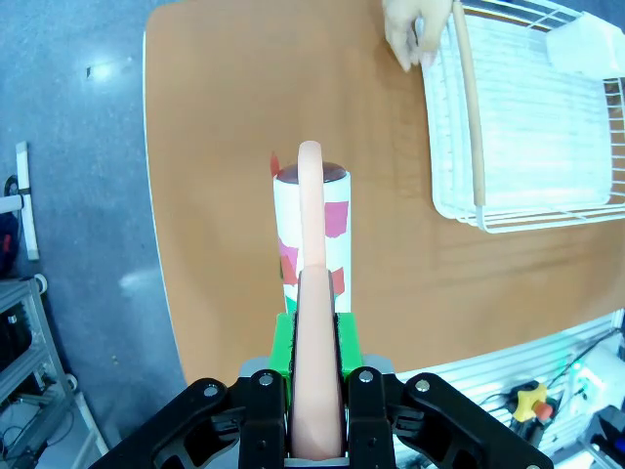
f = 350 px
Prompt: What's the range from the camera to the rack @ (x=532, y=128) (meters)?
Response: 0.491

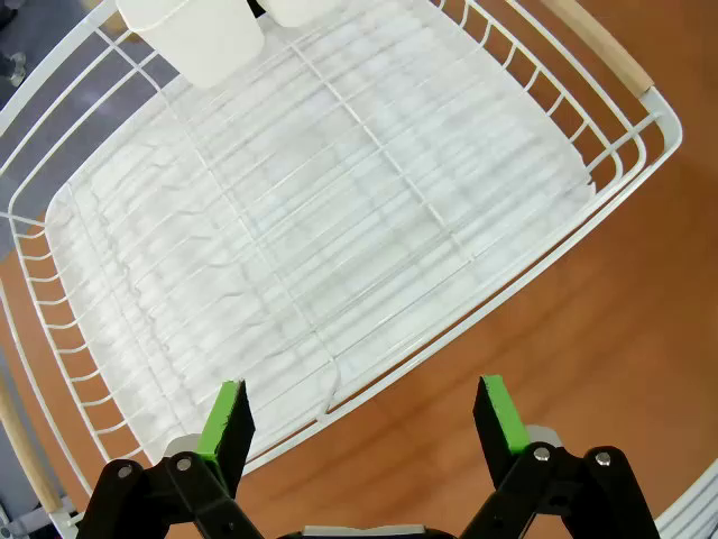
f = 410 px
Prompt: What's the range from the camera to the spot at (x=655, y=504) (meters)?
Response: 0.244

